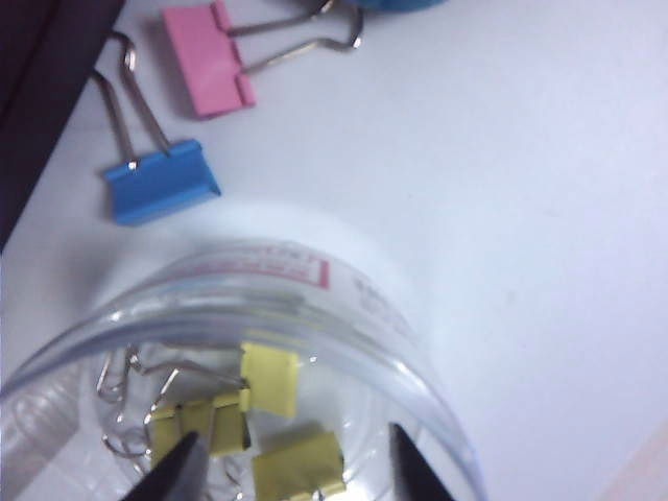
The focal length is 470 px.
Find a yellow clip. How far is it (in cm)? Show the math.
Position in the image: (300, 467)
Edges: (252, 470), (344, 461)
Apparent size = sqrt((344 - 252)^2 + (470 - 461)^2) = 92 px
Real size: about 2.6 cm
Depth = focal length * real size / apparent size = 470 * 2.6 / 92 = 13.3 cm
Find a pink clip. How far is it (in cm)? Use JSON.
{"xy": [214, 60], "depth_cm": 11.4}
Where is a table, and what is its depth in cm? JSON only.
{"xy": [522, 210], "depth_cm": 12.8}
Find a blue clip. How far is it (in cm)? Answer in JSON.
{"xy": [163, 183], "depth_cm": 11.9}
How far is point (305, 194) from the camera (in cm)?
12.5
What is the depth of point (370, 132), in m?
0.122
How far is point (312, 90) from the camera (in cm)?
12.0
